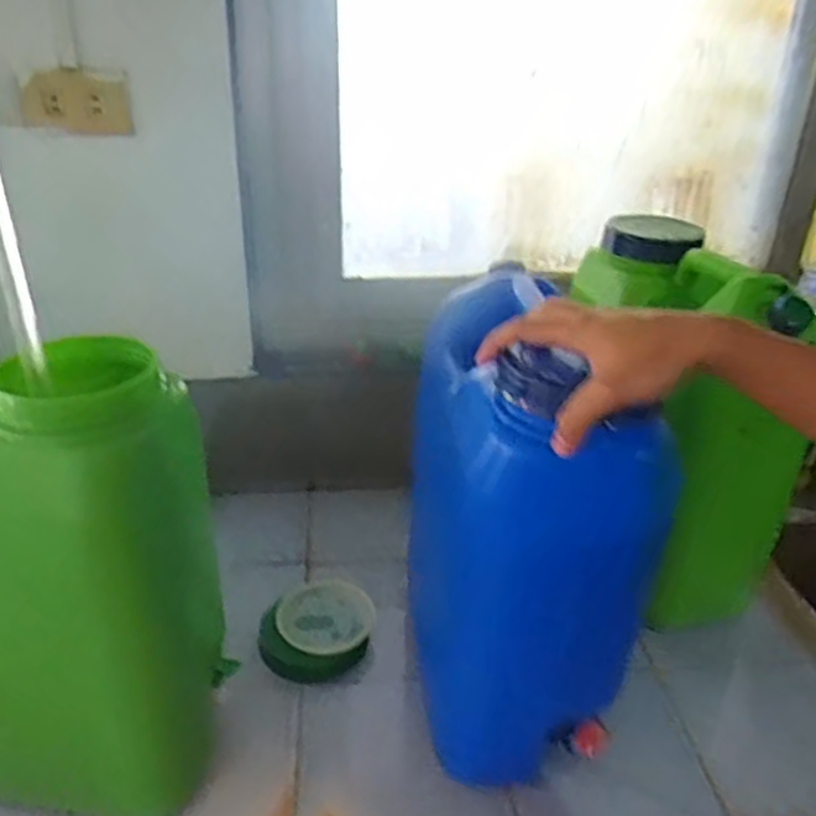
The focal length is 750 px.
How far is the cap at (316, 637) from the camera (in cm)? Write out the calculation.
Edge pixels: (258, 631), (372, 631)
Real size ≈ 13.5 cm
Apparent size = 372 - 258 = 114 px
Distance = focal length * real size / apparent size = 750 * 13.5 / 114 = 88.8 cm
